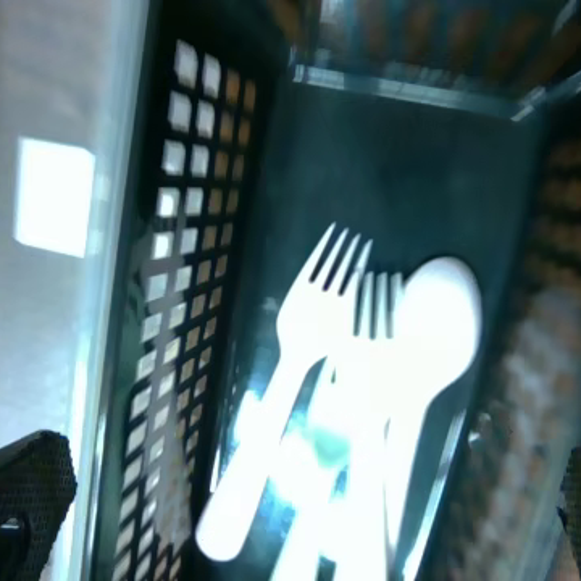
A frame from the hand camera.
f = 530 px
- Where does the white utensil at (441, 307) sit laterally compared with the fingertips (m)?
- Right: 0.05 m.
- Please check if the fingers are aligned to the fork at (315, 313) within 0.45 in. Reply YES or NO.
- NO.
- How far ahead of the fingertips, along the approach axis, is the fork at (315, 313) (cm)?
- 11 cm.
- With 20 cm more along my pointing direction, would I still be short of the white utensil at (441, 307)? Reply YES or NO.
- NO.
